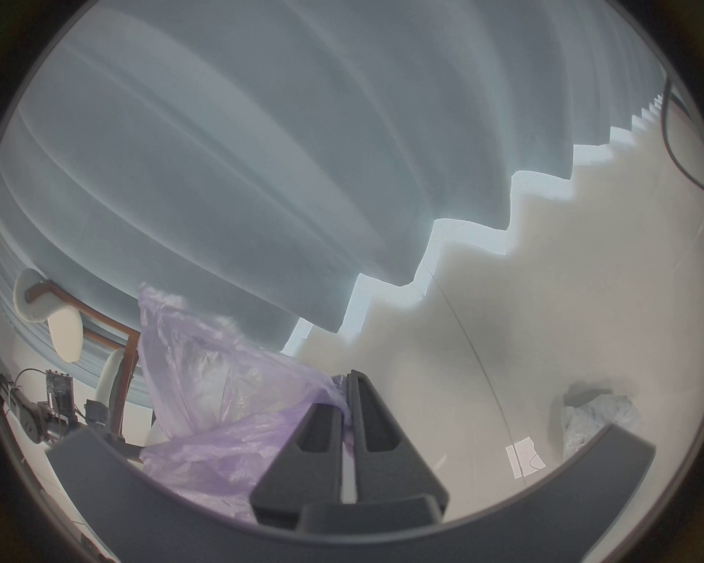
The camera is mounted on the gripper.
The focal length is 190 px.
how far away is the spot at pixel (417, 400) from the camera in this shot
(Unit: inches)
Roughly 10.3 inches
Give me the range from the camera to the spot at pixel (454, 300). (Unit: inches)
Roughly 11.8 inches
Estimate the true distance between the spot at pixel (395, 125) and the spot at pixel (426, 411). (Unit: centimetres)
Roughly 41.2 centimetres
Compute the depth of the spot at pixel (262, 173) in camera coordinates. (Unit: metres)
Roughly 0.220 metres
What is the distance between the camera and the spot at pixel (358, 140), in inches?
Roughly 7.0 inches
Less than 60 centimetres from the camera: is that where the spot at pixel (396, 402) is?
Yep
